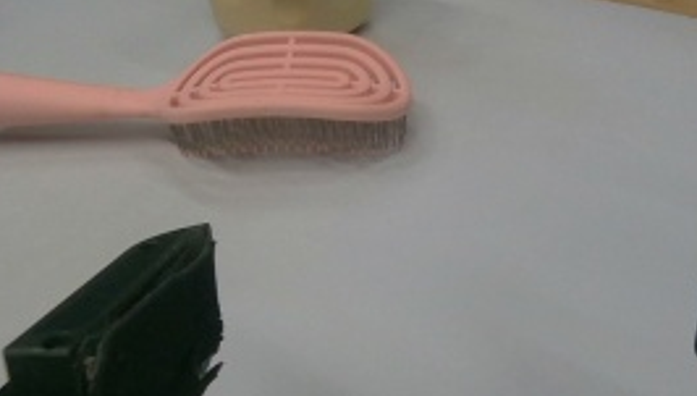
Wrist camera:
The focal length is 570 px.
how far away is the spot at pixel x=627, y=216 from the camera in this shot 22.7 centimeters
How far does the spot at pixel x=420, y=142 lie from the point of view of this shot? 27.9 centimeters
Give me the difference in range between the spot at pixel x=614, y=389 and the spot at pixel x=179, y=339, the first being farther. 8.9 centimeters
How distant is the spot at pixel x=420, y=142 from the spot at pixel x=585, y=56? 13.5 centimeters
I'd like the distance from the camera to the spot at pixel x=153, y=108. 27.9 centimeters
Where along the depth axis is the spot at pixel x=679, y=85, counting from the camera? 30.2 centimeters
